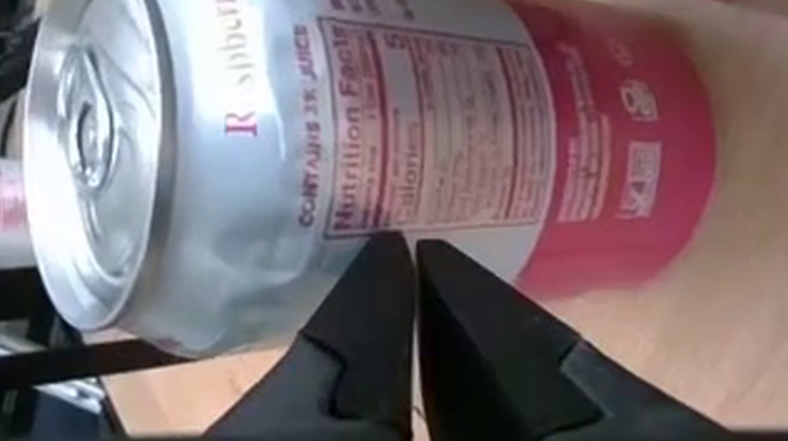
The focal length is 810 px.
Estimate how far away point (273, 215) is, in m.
0.11
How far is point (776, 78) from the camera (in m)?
0.16
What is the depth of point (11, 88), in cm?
53.1
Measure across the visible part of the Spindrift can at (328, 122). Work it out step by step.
Physical size: about 13.4 cm
Endpoints: (24, 172), (691, 63)
Size in pixels = sqrt((691 - 24)^2 + (172 - 63)^2) = 676 px
